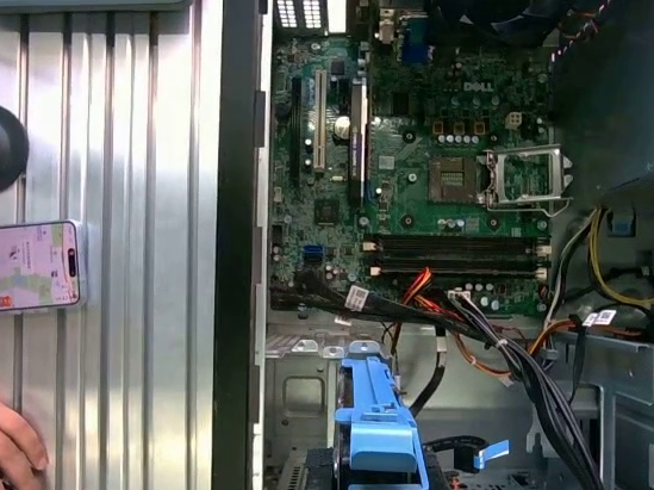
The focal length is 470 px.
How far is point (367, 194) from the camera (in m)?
0.413
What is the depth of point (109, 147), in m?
0.430
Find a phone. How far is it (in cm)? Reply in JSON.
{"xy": [19, 268], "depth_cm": 41.9}
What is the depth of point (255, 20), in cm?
25.7
